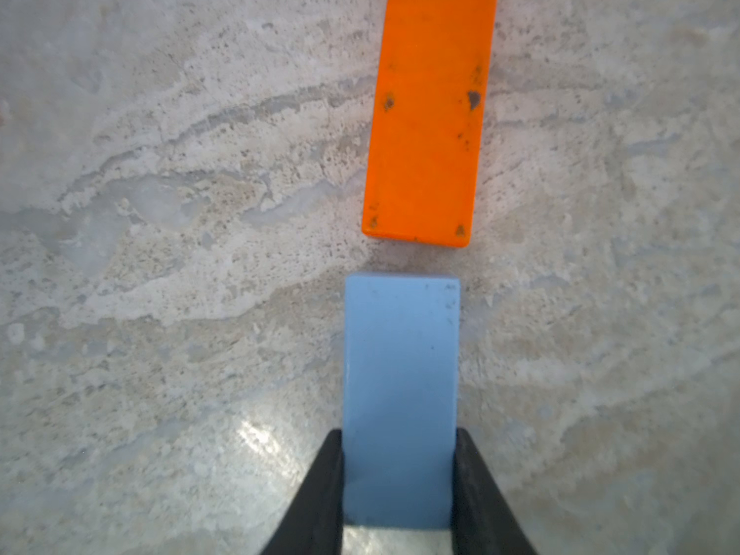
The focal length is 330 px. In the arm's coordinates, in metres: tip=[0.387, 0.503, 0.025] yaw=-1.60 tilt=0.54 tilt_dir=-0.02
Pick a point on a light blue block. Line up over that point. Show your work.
Light blue block: pixel (402, 353)
Going straight down, the gripper lands at: (403, 447)
Error right in the image ≈ -0.001 m
Error up in the image ≈ 0.027 m
Image right, in the arm's axes = (cos(yaw), sin(yaw)) = (cos(-1.60), sin(-1.60)) = (-0.029, -1.000)
Image up, in the arm's axes = (-sin(yaw), cos(yaw)) = (1.000, -0.029)
Move = error right × image right + error up × image up = -0.001 × (-0.029, -1.000) + 0.027 × (1.000, -0.029) = (0.027, 0.000) m
New position = tip + move = (0.387, 0.503) + (0.027, 0.000) = (0.414, 0.503) m
Distance to move = √(0.027² + 0.000²) = 0.027 m
Lined up before the move (within 0.02 m)? 0.027 ≥ 0.02, so no
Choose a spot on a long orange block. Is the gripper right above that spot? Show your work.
Long orange block: pixel (430, 100)
Going straight down, the gripper lands at: (403, 447)
Error right in the image ≈ 0.006 m
Error up in the image ≈ 0.088 m
Image right, in the arm's axes = (cos(yaw), sin(yaw)) = (cos(-1.60), sin(-1.60)) = (-0.029, -1.000)
Image up, in the arm's axes = (-sin(yaw), cos(yaw)) = (1.000, -0.029)
Move = error right × image right + error up × image up = 0.006 × (-0.029, -1.000) + 0.088 × (1.000, -0.029) = (0.088, -0.009) m
New position = tip + move = (0.387, 0.503) + (0.088, -0.009) = (0.475, 0.494) m
Distance to move = √(0.088² + (-0.009)²) = 0.088 m
Lined up (within 0.02 m)? 0.088 ≥ 0.02, so no
